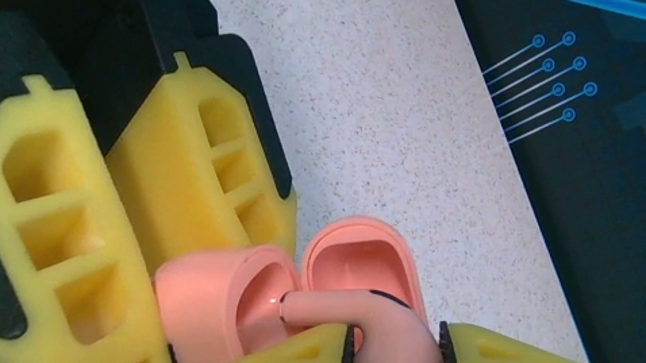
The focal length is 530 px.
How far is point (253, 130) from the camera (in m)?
0.118
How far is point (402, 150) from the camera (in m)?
0.575
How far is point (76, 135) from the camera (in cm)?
8.5
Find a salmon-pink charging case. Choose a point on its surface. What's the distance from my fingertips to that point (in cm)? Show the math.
Where the fingertips would meet: at (397, 350), depth ~ 9.3 cm
Salmon-pink charging case: at (218, 297), depth ~ 8.7 cm
Forward = object depth - fingertip depth = 8.7 - 9.3 = -0.6 cm
Right of the fingertips ~ -3.0 cm
Down from the fingertips ~ -1.1 cm
Total distance = sqrt(forward**2 + right**2 + down**2) = sqrt((-0.6)**2 + (-3.0)**2 + (-1.1)**2) = 3.3 cm
